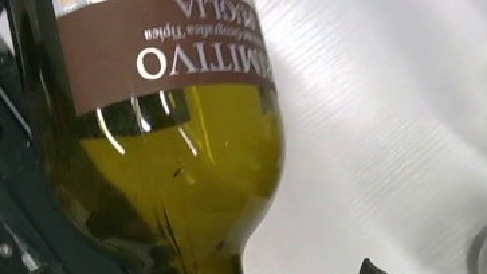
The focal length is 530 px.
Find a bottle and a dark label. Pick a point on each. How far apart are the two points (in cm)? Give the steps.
Bottle: pixel (148, 79), depth ≈ 12.5 cm
Dark label: pixel (153, 42), depth ≈ 12.6 cm
Offset across the image ≈ 0.9 cm
Depth offset = 12.6 − 12.5 = 0.1 cm
Distance = √(offset across the image² + depth offset²) = √(0.9² + 0.1²) = 0.9 cm
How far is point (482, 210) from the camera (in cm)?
39.1
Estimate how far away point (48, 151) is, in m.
0.139
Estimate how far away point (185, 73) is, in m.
0.128
